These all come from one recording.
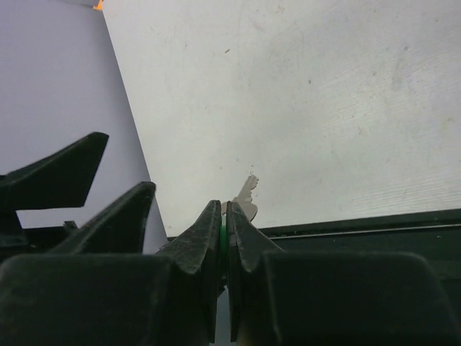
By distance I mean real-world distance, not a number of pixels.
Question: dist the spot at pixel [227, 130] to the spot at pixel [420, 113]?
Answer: 33.1 centimeters

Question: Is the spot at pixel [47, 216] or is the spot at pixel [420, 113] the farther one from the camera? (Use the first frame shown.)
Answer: the spot at pixel [47, 216]

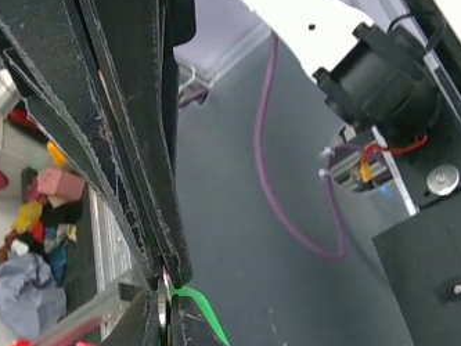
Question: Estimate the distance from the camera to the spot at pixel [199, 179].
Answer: 79.0 centimeters

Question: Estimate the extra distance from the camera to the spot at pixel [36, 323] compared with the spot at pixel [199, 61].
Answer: 142.2 centimeters

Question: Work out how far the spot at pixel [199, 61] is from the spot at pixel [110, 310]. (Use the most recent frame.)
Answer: 40.1 centimeters

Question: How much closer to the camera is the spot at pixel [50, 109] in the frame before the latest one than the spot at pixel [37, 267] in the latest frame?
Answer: 166.2 centimeters

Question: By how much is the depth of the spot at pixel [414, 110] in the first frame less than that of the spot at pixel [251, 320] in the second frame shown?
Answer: 28.6 centimeters

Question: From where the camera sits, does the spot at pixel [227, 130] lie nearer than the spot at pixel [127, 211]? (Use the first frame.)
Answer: no

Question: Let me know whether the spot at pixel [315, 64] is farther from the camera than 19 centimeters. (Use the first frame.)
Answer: yes

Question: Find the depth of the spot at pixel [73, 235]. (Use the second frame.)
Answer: 252.1 centimeters

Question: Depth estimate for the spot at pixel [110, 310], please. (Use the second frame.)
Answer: 80.5 centimeters

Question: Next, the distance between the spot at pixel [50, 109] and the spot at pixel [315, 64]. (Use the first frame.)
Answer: 63.0 centimeters

